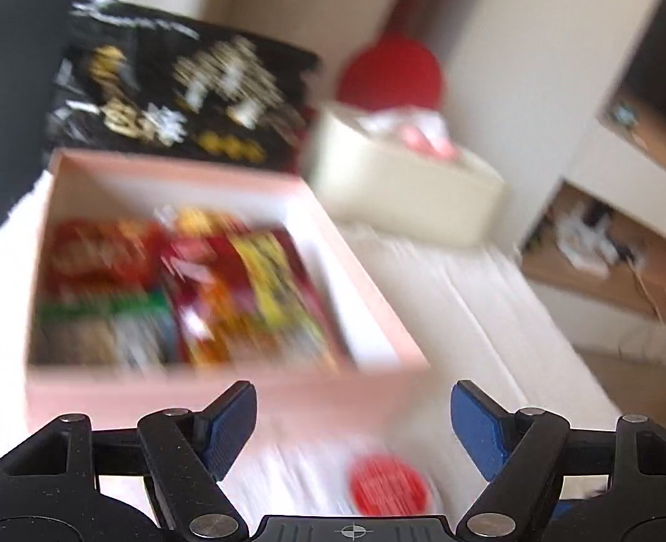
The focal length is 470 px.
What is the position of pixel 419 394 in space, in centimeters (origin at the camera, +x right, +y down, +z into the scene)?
(6.1, 8.7, 32.4)

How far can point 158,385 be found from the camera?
6.83 inches

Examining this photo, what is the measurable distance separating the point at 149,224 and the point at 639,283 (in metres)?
2.09

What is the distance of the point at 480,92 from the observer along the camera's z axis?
1.02m

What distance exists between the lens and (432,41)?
3.472ft

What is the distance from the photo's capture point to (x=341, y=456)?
10.03 inches

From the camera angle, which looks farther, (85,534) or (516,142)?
(516,142)

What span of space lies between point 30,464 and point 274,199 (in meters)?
0.31

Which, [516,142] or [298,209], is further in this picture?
[516,142]

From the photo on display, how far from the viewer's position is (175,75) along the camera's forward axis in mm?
379

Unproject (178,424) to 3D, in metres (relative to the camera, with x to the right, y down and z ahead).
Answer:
(-0.034, 0.033, 0.094)

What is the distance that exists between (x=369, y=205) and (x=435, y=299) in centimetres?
11.8

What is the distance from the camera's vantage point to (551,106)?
104.6 centimetres

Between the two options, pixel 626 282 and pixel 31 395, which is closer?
pixel 31 395

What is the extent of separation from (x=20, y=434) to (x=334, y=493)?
16.7cm

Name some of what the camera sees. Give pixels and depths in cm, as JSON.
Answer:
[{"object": "pink box", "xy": [151, 391], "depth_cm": 17.3}, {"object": "snacks", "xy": [200, 288], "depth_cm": 25.6}]

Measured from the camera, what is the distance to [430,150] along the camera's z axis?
1.535 feet

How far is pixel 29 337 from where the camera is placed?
0.17 m
